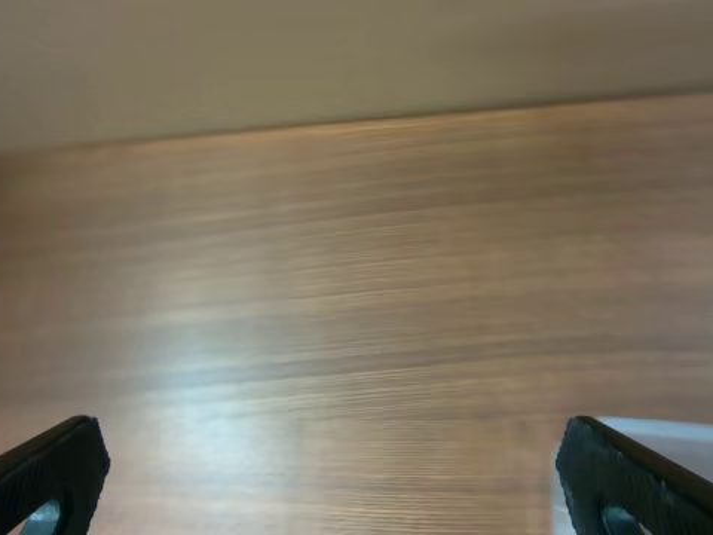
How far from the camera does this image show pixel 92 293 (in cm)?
45.1

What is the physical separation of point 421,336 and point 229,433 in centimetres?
17.6

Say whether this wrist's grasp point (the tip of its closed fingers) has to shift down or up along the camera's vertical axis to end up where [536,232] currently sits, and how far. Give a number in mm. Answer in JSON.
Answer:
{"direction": "up", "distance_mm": 64}

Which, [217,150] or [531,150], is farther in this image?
[217,150]

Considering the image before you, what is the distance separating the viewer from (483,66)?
41.1cm

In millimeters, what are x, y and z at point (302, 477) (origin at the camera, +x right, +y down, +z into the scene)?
(-43, 163, 371)

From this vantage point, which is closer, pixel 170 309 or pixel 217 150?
pixel 170 309

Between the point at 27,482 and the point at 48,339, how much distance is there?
443 millimetres

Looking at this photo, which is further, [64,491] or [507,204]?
[507,204]

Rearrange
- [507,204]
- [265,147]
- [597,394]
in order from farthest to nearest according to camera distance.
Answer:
1. [265,147]
2. [507,204]
3. [597,394]

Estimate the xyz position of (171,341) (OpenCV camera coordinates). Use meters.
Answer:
(-0.166, 0.066, 0.425)

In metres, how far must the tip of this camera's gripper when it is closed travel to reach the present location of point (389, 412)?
0.30

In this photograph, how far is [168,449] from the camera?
391 millimetres

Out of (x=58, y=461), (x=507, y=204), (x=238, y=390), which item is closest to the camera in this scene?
(x=58, y=461)

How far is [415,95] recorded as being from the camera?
1.466ft

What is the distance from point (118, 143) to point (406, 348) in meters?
0.38

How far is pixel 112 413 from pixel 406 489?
0.842ft

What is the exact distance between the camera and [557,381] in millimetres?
374

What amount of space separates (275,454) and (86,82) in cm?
36.1

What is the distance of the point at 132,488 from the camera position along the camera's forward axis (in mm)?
383

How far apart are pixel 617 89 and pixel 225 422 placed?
45.2 centimetres

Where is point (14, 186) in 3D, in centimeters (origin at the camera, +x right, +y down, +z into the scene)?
(-37.7, -8.9, 51.0)

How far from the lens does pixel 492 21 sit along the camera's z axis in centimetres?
36.7

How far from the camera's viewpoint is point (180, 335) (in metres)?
0.42

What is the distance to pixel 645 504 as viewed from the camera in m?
0.07

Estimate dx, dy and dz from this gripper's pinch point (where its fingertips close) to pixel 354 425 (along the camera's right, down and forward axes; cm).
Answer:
(0.3, 9.1, 28.5)

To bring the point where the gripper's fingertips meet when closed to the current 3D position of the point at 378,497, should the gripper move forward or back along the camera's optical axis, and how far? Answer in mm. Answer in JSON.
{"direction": "forward", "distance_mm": 265}
